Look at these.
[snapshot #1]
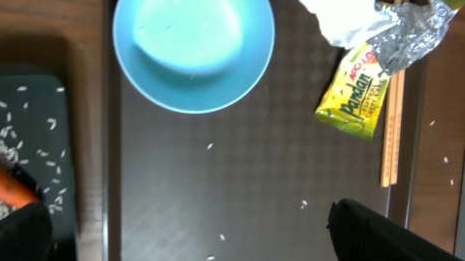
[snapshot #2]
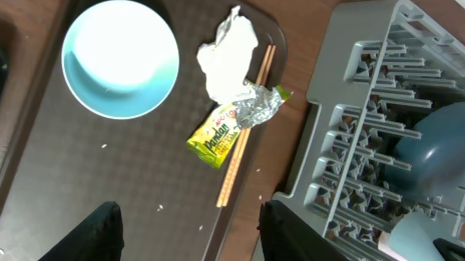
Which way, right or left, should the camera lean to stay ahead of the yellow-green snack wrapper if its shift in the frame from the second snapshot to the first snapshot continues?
right
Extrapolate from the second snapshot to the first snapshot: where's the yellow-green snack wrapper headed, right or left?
right
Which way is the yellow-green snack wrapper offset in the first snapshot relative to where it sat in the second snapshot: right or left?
right
